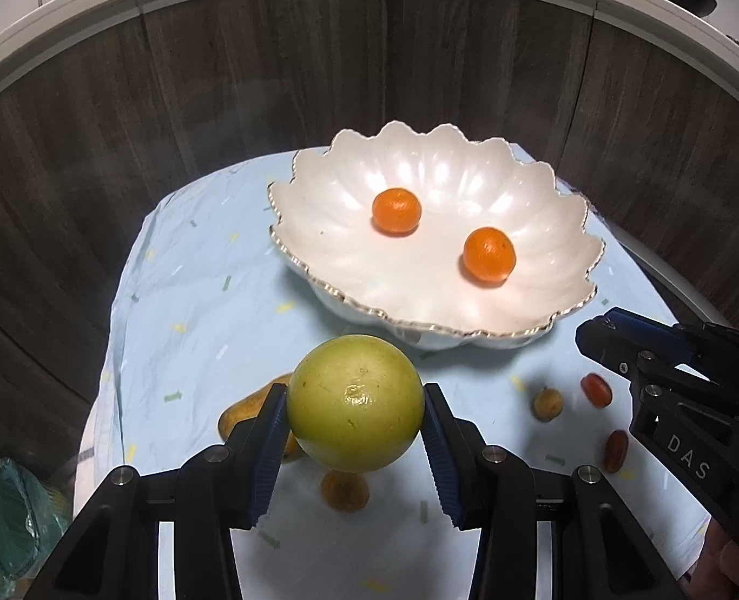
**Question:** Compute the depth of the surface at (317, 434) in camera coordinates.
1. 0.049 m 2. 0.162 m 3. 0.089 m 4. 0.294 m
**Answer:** 3

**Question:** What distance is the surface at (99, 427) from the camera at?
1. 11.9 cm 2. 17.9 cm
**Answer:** 2

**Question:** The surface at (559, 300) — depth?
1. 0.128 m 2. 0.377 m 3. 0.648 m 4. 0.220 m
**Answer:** 4

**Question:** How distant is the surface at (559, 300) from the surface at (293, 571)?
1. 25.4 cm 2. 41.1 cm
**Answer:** 1

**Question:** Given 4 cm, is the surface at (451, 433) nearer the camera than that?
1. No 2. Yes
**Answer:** 1

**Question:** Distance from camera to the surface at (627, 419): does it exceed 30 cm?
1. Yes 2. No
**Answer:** 2

